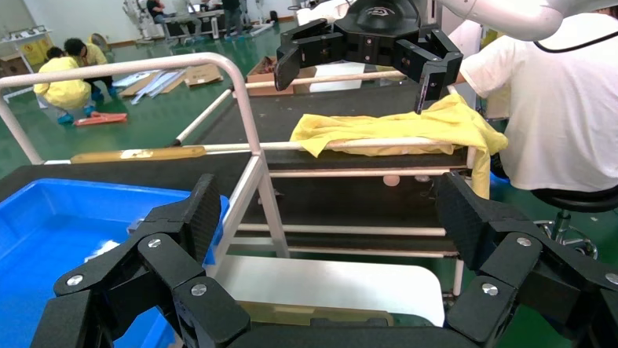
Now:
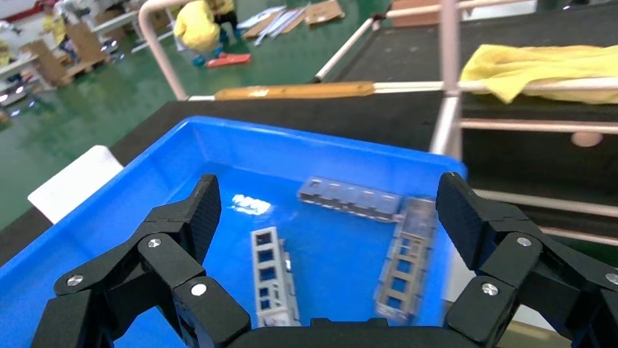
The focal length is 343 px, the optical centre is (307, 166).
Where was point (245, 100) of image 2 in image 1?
[99, 163]
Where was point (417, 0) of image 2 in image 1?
[267, 75]
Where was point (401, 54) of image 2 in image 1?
hidden
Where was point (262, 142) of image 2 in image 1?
[100, 195]
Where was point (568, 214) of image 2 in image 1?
[380, 237]
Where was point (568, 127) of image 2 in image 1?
[359, 172]
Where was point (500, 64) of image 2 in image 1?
[316, 128]
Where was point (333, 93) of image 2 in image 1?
[173, 155]
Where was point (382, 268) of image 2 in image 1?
hidden
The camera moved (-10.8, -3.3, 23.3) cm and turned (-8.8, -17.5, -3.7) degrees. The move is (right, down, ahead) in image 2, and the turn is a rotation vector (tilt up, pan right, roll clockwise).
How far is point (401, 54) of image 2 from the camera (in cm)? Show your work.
Match in image 1: hidden, so can't triangulate
Depth ≈ 127.6 cm
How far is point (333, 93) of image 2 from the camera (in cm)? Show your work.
Match in image 1: (173, 155)
Lens distortion: small
Corrected for the turn = (173, 155) rotated by (8.8, 17.5, 3.7) degrees = (285, 99)
Parallax in x = 285 - 333 = -48 px
Pixels from centre = 285 - 307 = -22 px
Depth = (focal length * move right - pixels from centre * move ahead) / parallax = (343 * (-10.8) - (-22) * 23.3) / (-48) = (-3704.4 - (-512.6)) / (-48) = -3191.8 / (-48) = 66.5 cm
